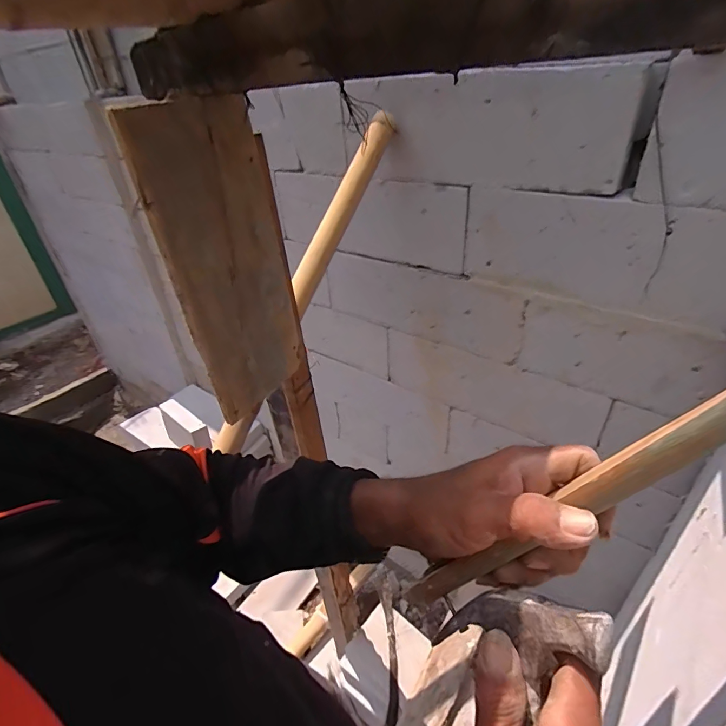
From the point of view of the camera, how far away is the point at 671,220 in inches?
26.89

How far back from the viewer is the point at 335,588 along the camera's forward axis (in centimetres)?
122.5

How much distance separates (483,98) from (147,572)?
2.814 feet

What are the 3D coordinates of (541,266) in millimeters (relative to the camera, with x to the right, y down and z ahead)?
(373, -201, 862)

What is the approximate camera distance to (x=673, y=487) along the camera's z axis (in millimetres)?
913

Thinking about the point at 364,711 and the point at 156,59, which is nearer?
the point at 156,59

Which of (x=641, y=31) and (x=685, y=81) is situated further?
(x=685, y=81)

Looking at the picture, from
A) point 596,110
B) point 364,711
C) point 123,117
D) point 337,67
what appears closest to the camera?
point 337,67

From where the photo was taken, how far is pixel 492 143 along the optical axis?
0.79m

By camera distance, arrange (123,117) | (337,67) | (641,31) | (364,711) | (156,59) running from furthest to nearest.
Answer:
(364,711) → (156,59) → (123,117) → (337,67) → (641,31)

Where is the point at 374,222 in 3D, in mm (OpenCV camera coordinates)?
(28, -357, 1052)

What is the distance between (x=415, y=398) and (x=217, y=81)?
98.8 cm

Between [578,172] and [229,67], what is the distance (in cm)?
60.5

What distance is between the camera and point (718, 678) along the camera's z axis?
0.42 m

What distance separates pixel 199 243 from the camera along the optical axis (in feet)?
1.74

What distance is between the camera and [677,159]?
63.7 cm

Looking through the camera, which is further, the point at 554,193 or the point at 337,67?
the point at 554,193

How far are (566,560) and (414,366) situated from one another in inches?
39.48

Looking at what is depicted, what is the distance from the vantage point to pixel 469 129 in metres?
0.80

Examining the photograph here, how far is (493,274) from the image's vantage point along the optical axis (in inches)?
36.79

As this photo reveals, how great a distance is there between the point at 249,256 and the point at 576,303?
663 millimetres

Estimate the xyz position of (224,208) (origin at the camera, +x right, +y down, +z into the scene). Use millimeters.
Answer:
(-179, -200, 535)

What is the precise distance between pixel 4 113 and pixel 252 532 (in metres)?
2.69
